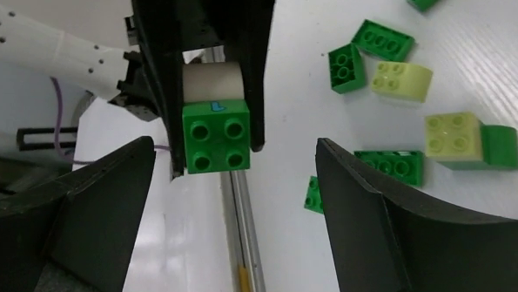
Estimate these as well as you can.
If this image were projected onto a thin screen and watched from behind the screen, would the pale yellow-green lego at [400, 80] appear to the right or left of the dark green lego at [217, 131]?

left

Would the dark green lego at [217, 131] lead if the dark green lego at [217, 131] and the pale yellow-green lego at [400, 80] got reeled in toward the camera together?

yes

With the camera held level facing south, which way from centre lies the dark green top brick at [346, 68], east or west?

west

If you walked around to the far side and faced the camera, would the dark green lego at [217, 131] be on your left or right relative to the dark green top brick at [346, 68]?

right

